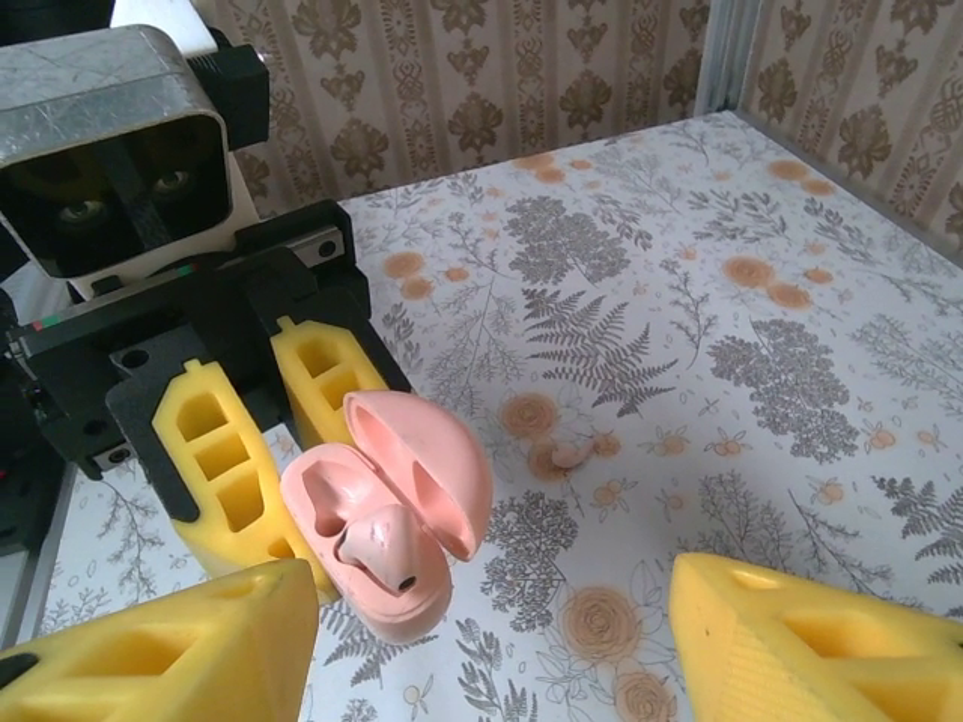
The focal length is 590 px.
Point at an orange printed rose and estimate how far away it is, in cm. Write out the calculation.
Position in the image: (599, 620)
Edge pixels: (563, 624), (640, 624)
Span in pixels = 640 - 563 = 77 px
Actual span ≈ 4.1 cm
Depth = focal length × actual span / span in pixels = 590 × 4.1 / 77 = 31.4 cm
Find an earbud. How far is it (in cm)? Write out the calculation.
Position in the image: (379, 542)
Edge pixels: (370, 572), (409, 509)
Span in pixels = √((409 - 370)² + (572 - 509)²) = 74 px
Actual span ≈ 1.4 cm
Depth = focal length × actual span / span in pixels = 590 × 1.4 / 74 = 11.2 cm
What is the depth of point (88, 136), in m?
0.100
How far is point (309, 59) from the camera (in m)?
0.609
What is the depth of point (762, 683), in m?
0.065
